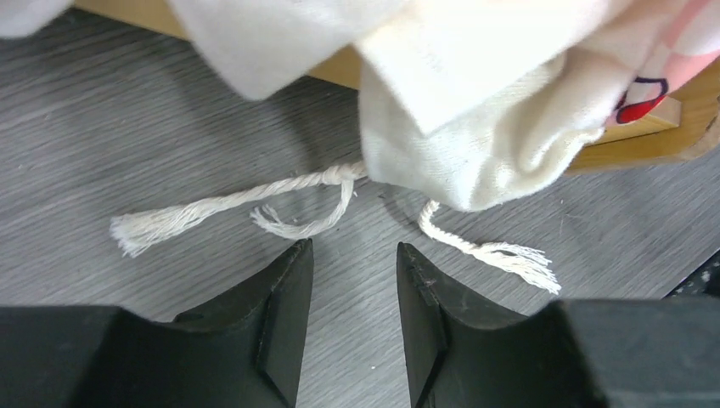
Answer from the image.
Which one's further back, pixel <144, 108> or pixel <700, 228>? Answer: Pixel <700, 228>
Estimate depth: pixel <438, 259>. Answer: 8.3 inches
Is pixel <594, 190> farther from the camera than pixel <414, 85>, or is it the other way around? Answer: Pixel <594, 190>
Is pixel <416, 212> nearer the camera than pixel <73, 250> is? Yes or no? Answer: No
